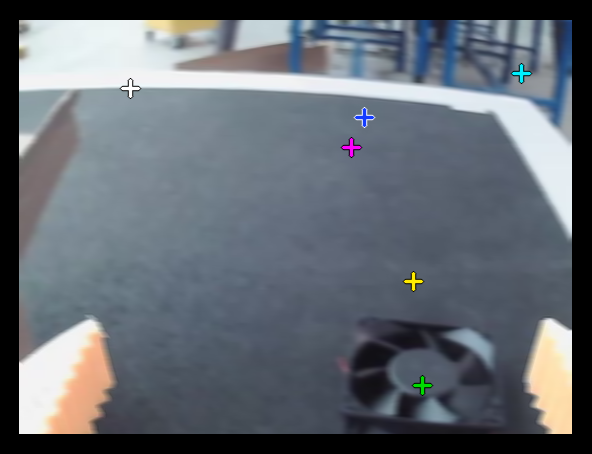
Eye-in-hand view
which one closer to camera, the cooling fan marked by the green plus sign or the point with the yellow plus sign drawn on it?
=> The cooling fan marked by the green plus sign
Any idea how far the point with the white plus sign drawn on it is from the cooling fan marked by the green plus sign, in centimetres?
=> 82.7 centimeters
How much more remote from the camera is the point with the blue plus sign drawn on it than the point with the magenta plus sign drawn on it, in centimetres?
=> 11.1 centimeters
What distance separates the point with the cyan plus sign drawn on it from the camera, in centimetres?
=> 418.0 centimeters
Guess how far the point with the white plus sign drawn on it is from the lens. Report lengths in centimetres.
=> 97.6 centimeters
